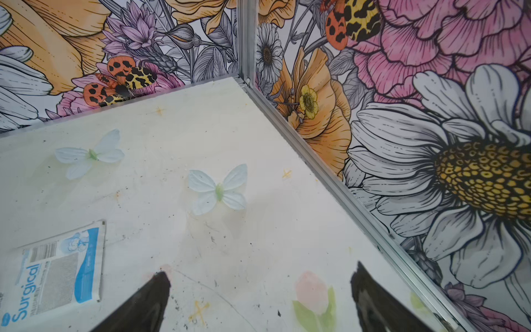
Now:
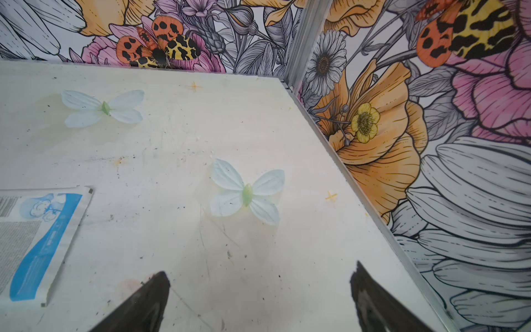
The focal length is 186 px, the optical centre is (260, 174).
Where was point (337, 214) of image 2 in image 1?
[292, 186]
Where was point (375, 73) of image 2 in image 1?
[305, 59]
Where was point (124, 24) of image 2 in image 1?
[83, 75]
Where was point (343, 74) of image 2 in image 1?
[283, 62]
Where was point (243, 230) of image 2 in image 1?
[220, 219]
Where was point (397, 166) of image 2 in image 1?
[337, 134]
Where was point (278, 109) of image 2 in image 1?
[235, 108]
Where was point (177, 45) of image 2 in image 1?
[135, 76]
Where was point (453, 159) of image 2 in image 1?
[368, 121]
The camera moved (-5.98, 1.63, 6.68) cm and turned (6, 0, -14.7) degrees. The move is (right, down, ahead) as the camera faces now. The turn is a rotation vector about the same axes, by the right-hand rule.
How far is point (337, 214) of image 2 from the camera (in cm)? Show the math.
Match in image 1: (292, 186)
Lens distortion: small
Corrected for the turn = (292, 186) rotated by (-6, 0, 14.7) degrees = (286, 213)
Disparity in x = 286 − 337 = -51 px
Pixels from centre = 286 − 260 = 26 px
Depth = (focal length × move right − pixels from centre × move ahead) ÷ disparity = (186 × (-5.98) − 26 × 6.68) ÷ (-51) = (-1112.28 − 173.68) ÷ (-51) = -1285.96 ÷ (-51) = 25.2 cm
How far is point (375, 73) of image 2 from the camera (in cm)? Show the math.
Match in image 1: (305, 59)
Lens distortion: small, but non-square pixels can throw off triangulation
Estimated depth ≈ 30.9 cm
